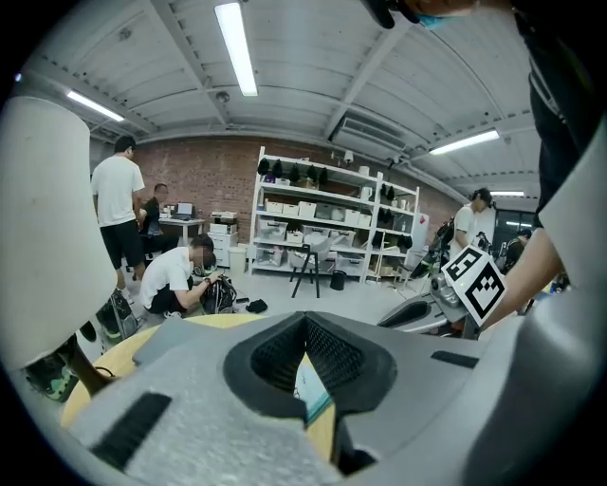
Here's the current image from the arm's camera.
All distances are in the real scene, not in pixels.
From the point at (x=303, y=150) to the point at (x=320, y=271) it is 2.41 m.
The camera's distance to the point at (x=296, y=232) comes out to 2.39 m.
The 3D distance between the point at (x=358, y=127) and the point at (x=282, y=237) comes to 2.32 m.
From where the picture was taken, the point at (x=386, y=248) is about 2.60 m away.
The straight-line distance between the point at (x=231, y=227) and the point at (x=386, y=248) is 2.90 m.
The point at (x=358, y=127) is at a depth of 1.99 m.
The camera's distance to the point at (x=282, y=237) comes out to 2.29 m.
